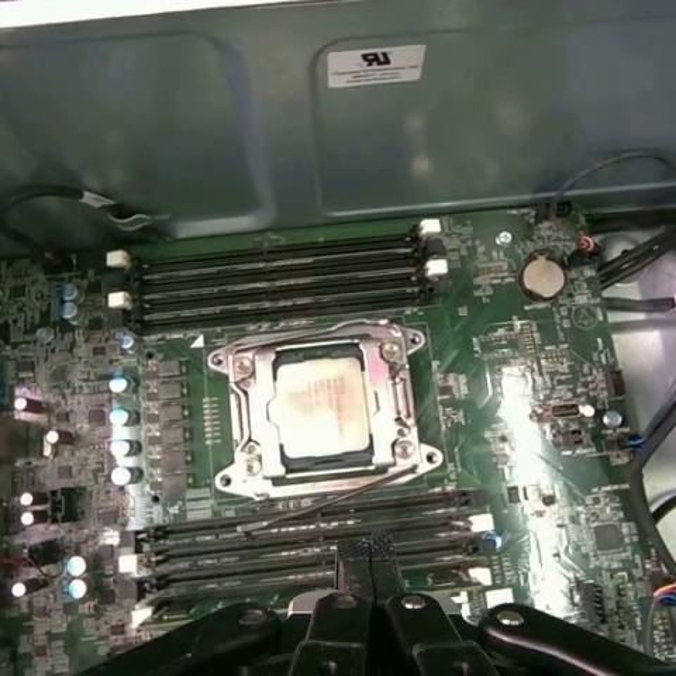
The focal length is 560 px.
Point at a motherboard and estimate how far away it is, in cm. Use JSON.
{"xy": [199, 390], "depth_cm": 26.1}
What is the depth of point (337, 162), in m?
0.23
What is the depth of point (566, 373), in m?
0.27
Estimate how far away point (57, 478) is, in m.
0.25
